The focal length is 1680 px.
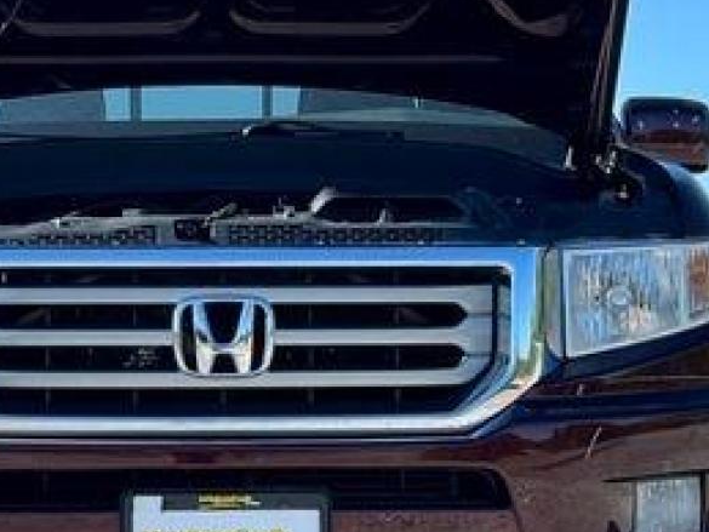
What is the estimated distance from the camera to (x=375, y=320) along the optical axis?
117 inches

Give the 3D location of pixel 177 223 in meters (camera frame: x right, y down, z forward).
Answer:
(-0.31, -0.08, 2.97)

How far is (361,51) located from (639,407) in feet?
5.71

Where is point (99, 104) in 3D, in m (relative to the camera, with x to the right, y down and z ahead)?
(-0.65, -0.41, 4.25)

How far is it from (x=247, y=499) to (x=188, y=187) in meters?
0.69

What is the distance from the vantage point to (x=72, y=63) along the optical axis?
4395 mm

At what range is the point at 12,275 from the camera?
288 cm

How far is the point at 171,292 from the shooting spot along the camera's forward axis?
2889 millimetres

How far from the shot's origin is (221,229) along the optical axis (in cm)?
296

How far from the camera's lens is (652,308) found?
10.2 feet

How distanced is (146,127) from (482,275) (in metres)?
1.39

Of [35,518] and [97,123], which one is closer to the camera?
[35,518]

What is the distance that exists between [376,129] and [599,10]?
60 centimetres

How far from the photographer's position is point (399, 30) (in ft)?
14.6

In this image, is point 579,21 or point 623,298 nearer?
point 623,298

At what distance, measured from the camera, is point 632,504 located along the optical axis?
2.97 m

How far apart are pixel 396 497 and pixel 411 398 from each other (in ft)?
0.57

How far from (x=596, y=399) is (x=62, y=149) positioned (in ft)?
4.24

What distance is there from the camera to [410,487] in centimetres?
294

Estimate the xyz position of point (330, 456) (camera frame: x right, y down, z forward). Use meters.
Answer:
(-0.04, 0.32, 2.88)
